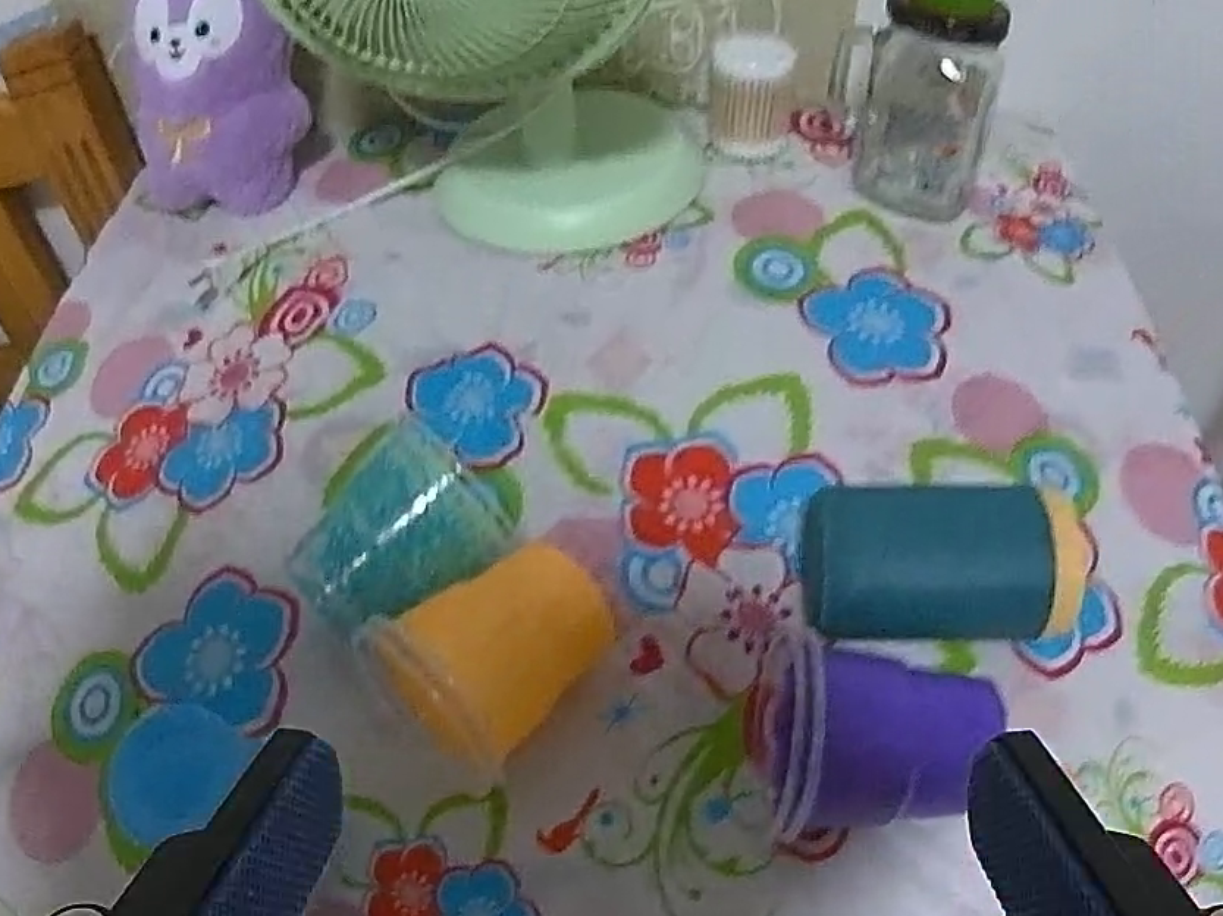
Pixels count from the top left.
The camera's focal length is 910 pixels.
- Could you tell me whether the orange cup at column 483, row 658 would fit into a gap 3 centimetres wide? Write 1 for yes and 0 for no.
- 0
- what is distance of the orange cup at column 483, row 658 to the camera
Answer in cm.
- Somewhere near 30.4 centimetres.
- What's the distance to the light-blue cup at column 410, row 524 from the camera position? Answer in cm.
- The depth is 34.0 centimetres.
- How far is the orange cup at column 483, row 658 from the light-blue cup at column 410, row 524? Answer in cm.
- Around 6.7 centimetres.
